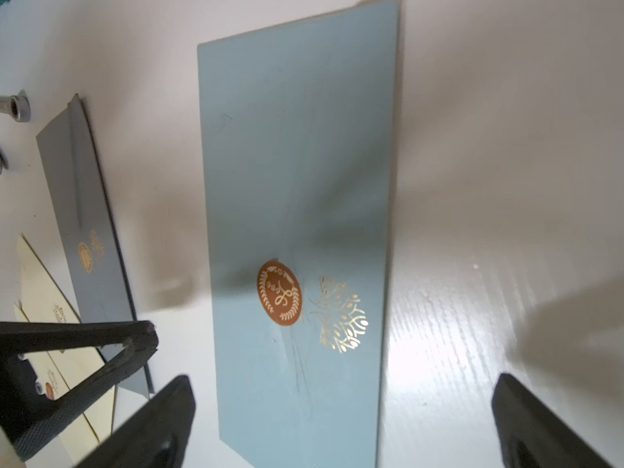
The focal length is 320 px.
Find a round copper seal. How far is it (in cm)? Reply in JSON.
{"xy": [276, 284], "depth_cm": 15.6}
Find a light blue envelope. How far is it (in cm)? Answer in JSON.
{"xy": [295, 83], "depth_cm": 13.2}
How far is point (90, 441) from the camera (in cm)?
33.8
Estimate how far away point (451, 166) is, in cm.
10.7
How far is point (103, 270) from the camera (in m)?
0.250
